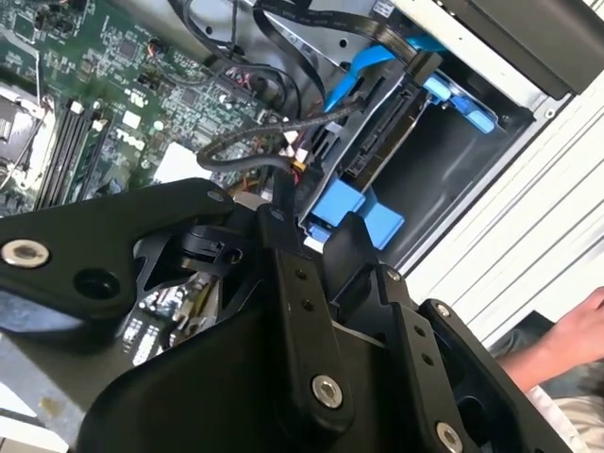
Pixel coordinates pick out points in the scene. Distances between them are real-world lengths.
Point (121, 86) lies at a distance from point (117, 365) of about 0.313 m.
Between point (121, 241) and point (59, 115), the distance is 0.317 m.
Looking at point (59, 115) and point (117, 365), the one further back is point (59, 115).
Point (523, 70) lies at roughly 0.174 m from the camera.
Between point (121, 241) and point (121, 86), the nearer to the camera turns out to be point (121, 241).
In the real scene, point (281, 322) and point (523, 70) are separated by 0.173 m, point to point.
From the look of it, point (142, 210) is 0.089 m from the camera.
